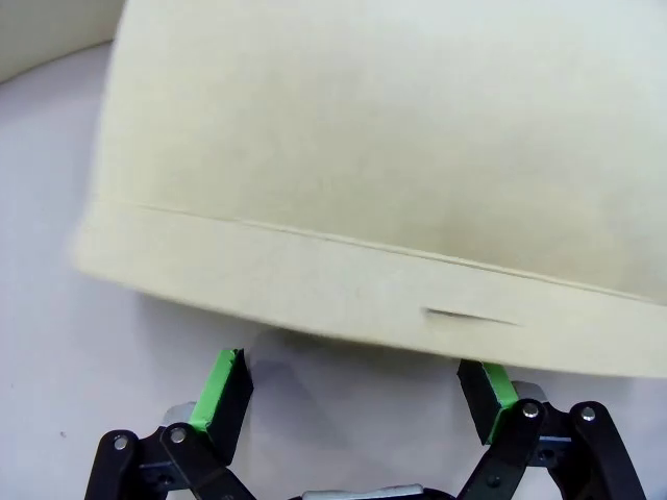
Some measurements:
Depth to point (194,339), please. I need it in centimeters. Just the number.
14.5
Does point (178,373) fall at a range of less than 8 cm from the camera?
No.
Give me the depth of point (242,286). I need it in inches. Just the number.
3.5
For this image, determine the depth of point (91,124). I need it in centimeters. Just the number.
16.3
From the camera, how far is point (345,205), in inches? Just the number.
3.6
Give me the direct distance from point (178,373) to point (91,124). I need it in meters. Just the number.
0.135
